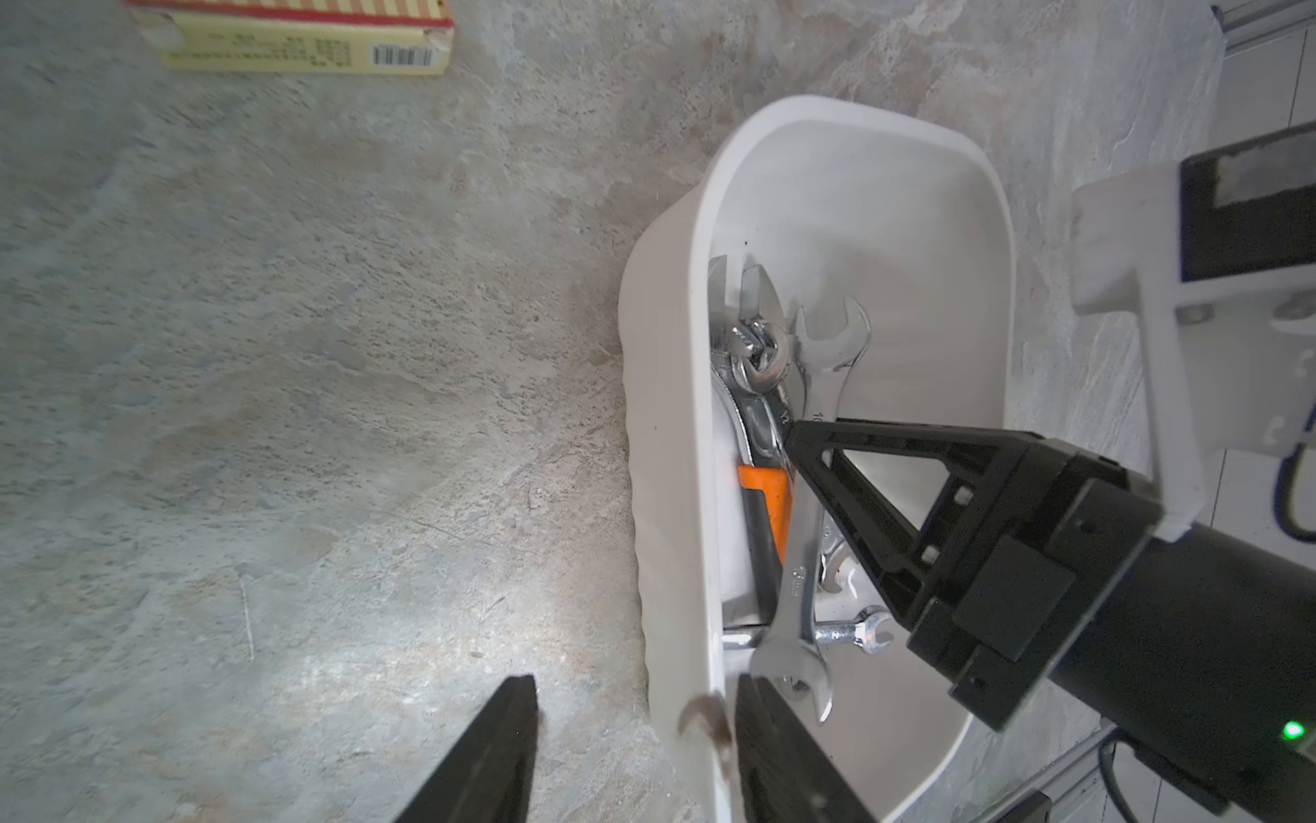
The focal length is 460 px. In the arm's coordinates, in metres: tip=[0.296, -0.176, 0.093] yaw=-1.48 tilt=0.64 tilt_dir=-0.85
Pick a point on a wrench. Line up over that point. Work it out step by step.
Wrench: pixel (788, 658)
Where the gripper would land: (528, 549)
Gap right in the picture ≈ 0.111 m
Gap up in the picture ≈ -0.063 m
Picture right, in the arm's axes = (cos(yaw), sin(yaw)) = (cos(-1.48), sin(-1.48)) = (0.091, -0.996)
Picture up, in the arm's axes = (-sin(yaw), cos(yaw)) = (0.996, 0.091)
Move = gap right × picture right + gap up × picture up = 0.111 × (0.091, -0.996) + (-0.063) × (0.996, 0.091) = (-0.053, -0.116) m
New position = tip + move = (0.296, -0.176) + (-0.053, -0.116) = (0.243, -0.292) m
Length of the move = √((-0.053)² + (-0.116)²) = 0.128 m
Lined up before the move (within 0.02 m)? 0.128 ≥ 0.02, so no
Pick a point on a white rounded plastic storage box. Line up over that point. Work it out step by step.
White rounded plastic storage box: pixel (847, 195)
Where the gripper would land: (528, 549)
Gap right in the picture ≈ 0.114 m
Gap up in the picture ≈ 0.120 m
Picture right, in the arm's axes = (cos(yaw), sin(yaw)) = (cos(-1.48), sin(-1.48)) = (0.091, -0.996)
Picture up, in the arm's axes = (-sin(yaw), cos(yaw)) = (0.996, 0.091)
Move = gap right × picture right + gap up × picture up = 0.114 × (0.091, -0.996) + 0.120 × (0.996, 0.091) = (0.130, -0.103) m
New position = tip + move = (0.296, -0.176) + (0.130, -0.103) = (0.426, -0.279) m
Length of the move = √(0.130² + (-0.103)²) = 0.166 m
Lined up before the move (within 0.02 m)? 0.166 ≥ 0.02, so no
